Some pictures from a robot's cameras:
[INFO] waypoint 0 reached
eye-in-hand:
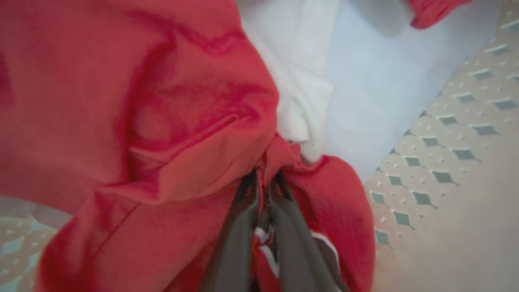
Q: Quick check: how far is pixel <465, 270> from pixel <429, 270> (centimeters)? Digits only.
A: 1.1
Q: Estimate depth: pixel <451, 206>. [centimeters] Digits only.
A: 7.5
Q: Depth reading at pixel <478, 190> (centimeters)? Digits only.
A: 6.9
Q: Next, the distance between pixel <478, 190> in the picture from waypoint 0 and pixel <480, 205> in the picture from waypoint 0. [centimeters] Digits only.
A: 0.6
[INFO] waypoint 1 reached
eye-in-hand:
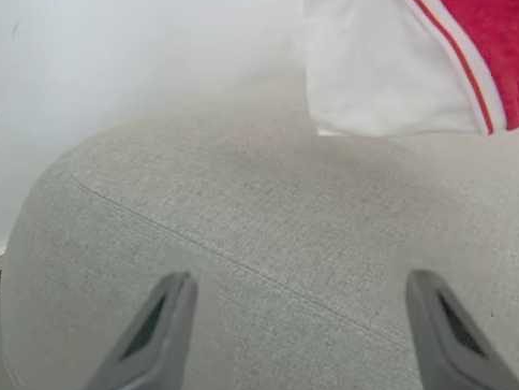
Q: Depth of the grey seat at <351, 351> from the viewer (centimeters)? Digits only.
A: 31.8
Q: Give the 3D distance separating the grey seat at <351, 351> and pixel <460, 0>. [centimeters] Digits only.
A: 23.1
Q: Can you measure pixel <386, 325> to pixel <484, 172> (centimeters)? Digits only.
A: 23.7
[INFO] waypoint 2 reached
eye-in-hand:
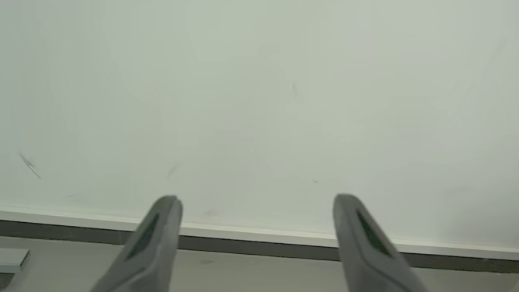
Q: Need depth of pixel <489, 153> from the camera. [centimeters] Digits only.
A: 73.4
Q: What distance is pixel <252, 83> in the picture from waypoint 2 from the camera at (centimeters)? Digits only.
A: 64.9
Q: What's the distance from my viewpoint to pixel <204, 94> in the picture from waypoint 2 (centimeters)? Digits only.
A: 65.2
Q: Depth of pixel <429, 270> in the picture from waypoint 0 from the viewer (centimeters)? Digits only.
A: 7.1
